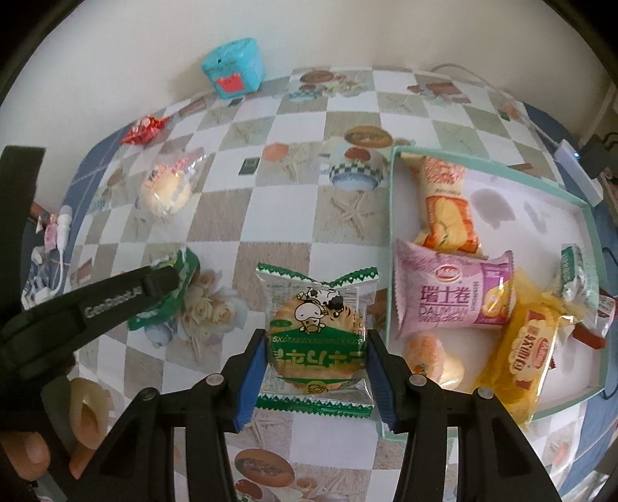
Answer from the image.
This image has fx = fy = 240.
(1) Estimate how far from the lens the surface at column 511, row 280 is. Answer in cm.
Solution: Around 13.2 cm.
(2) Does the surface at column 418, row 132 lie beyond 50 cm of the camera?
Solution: No.
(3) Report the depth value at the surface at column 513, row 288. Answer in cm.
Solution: Around 13.2 cm.
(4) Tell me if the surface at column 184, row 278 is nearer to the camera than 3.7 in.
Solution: No.
